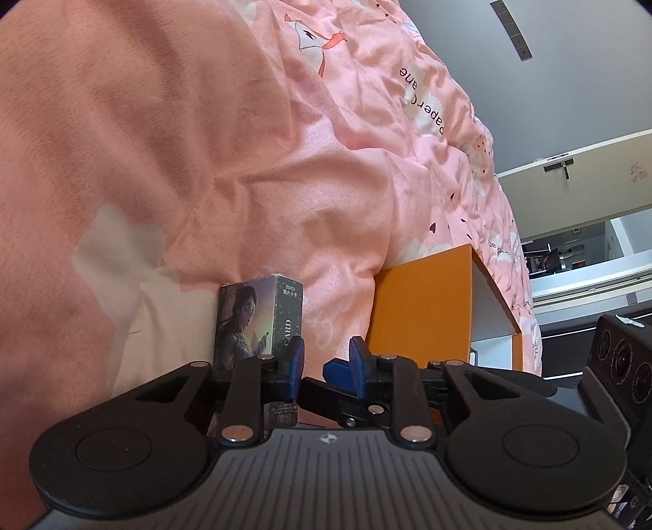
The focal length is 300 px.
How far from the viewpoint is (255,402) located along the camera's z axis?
7.3 centimetres

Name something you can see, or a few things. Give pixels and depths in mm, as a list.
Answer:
- card box [261, 321]: 152 mm

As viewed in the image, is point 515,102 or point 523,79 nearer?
point 523,79

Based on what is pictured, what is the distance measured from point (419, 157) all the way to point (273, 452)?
0.496m

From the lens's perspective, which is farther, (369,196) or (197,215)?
(369,196)

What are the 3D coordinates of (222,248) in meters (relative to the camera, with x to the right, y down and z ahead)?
(-0.066, -0.015, 0.186)

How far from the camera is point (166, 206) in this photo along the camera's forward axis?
15.2 centimetres

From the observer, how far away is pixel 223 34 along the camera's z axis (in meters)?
0.128

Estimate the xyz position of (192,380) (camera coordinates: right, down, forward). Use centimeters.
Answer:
(-4.1, 3.3, 8.1)

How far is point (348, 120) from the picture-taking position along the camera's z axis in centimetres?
29.1

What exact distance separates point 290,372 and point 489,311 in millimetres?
325

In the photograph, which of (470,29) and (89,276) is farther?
(470,29)

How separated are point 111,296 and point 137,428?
0.082m

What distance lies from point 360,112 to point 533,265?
15.257 ft

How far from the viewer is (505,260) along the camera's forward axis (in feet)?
2.539

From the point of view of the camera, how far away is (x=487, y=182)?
86.9 cm

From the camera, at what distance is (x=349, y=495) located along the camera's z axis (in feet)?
0.142

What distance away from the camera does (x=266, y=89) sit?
0.186m
